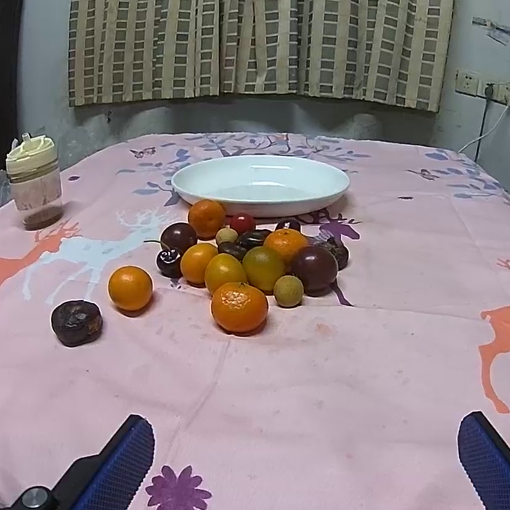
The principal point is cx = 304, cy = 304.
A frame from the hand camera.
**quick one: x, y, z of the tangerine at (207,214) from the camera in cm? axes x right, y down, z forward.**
(-11.2, -10.8, 40.6)

